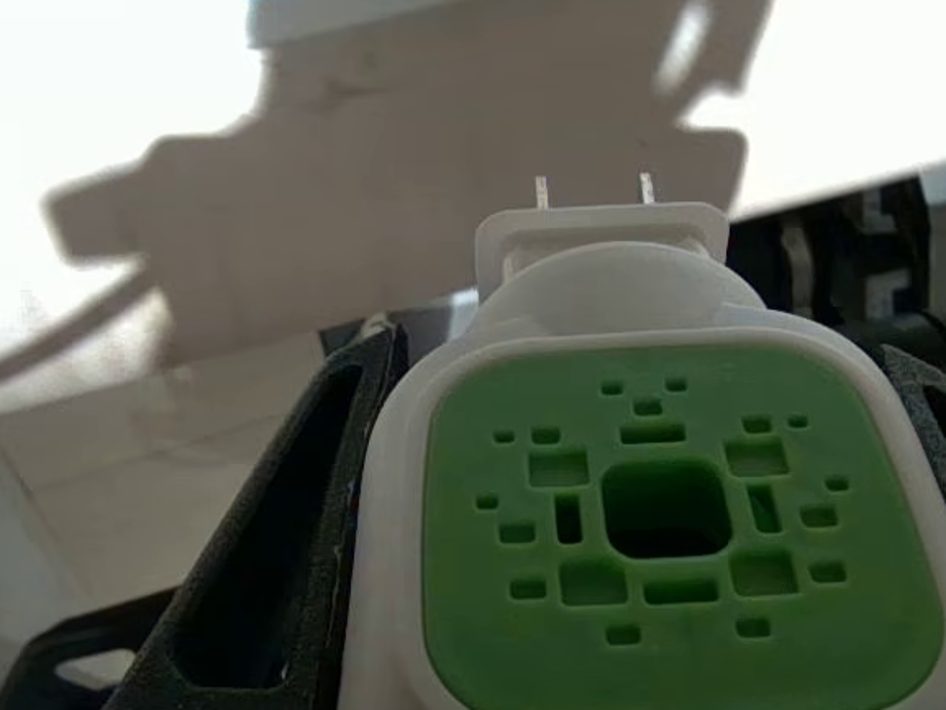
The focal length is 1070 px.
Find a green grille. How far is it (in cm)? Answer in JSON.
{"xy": [679, 584], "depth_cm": 7.5}
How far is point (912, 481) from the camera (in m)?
0.08
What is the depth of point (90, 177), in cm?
20.3
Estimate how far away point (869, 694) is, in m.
0.07
